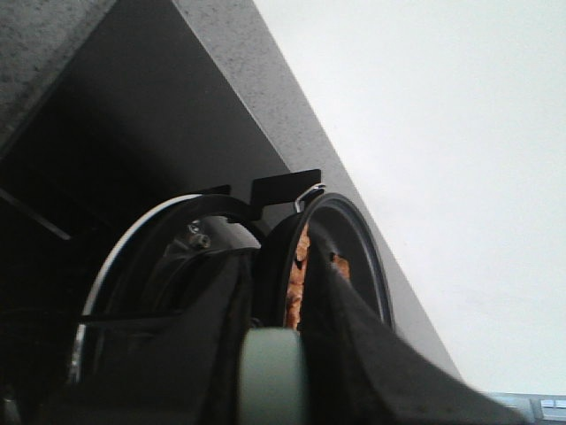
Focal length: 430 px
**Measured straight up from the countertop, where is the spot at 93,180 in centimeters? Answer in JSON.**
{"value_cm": 0.0}

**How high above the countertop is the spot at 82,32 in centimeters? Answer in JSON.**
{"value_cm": 0.0}

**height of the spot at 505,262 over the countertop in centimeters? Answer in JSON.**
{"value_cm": 14.4}

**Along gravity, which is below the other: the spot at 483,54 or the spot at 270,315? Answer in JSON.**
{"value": "spot at 270,315"}

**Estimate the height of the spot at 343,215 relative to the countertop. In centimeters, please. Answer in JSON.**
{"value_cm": 8.0}

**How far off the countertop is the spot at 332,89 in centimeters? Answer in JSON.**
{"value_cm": 2.9}

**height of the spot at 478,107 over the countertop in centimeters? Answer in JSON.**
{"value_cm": 15.2}

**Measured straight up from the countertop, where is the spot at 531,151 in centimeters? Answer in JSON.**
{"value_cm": 19.1}

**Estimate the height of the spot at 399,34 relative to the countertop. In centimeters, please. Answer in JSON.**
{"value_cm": 10.5}

